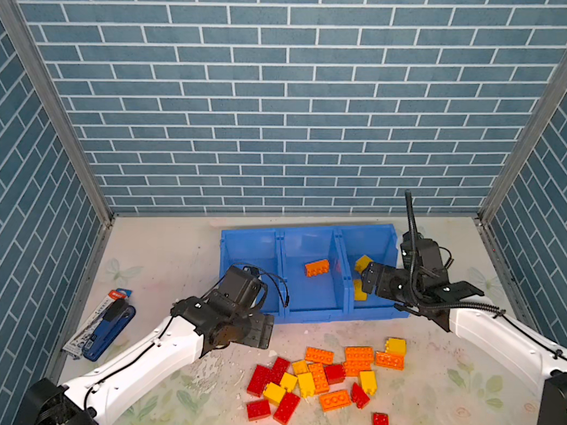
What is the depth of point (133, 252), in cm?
115.7
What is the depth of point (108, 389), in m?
0.458
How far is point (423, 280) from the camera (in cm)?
68.8
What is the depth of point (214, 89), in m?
0.965
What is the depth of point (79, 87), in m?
0.954
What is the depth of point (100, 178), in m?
1.181
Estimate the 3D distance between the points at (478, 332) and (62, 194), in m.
1.016
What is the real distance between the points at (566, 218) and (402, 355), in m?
0.502
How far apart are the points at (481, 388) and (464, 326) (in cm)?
39.3
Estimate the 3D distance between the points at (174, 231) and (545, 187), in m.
1.025
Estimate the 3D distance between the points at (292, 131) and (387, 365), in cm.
63.6
